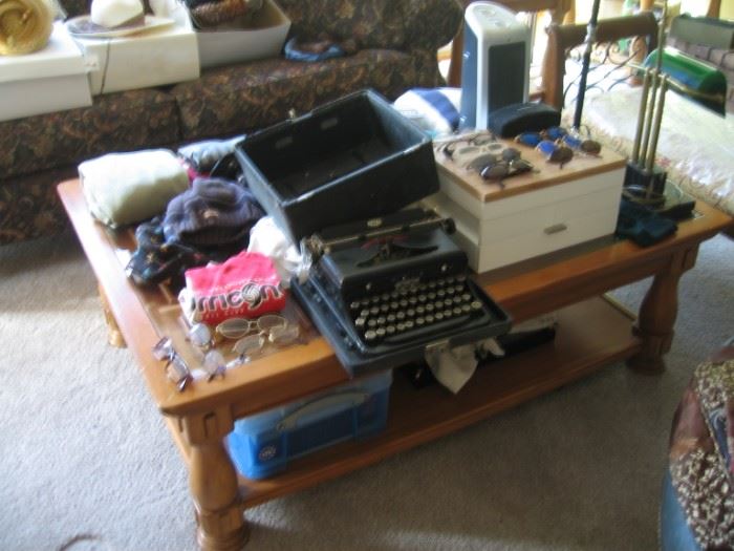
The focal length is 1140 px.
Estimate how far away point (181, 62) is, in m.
2.737
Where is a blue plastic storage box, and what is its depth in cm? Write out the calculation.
Pixel: (309, 425)
Opposite edges: (232, 457), (389, 391)
Apparent span = √((389 − 232)² + (457 − 391)²) = 170 px
Physical span ≈ 28.9 cm
Depth = focal length × physical span ÷ apparent span = 1140 × 28.9 ÷ 170 = 193.8 cm
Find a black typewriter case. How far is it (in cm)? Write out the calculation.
Pixel: (385, 352)
Opposite edges: (311, 320), (504, 333)
Apparent span = √((504 − 311)² + (333 − 320)²) = 193 px
Physical span ≈ 30.6 cm
Depth = focal length × physical span ÷ apparent span = 1140 × 30.6 ÷ 193 = 180.7 cm
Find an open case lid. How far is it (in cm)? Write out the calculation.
Pixel: (338, 164)
Opposite edges: (247, 178), (432, 149)
Apparent span = √((432 − 247)² + (178 − 149)²) = 187 px
Physical span ≈ 34.0 cm
Depth = focal length × physical span ÷ apparent span = 1140 × 34.0 ÷ 187 = 207.3 cm
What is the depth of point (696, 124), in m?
2.574
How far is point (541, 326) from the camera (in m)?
2.213
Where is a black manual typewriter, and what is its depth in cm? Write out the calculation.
Pixel: (394, 291)
Opposite edges: (294, 280), (508, 316)
Apparent span = √((508 − 294)² + (316 − 280)²) = 217 px
Physical span ≈ 34.8 cm
Depth = focal length × physical span ÷ apparent span = 1140 × 34.8 ÷ 217 = 182.8 cm
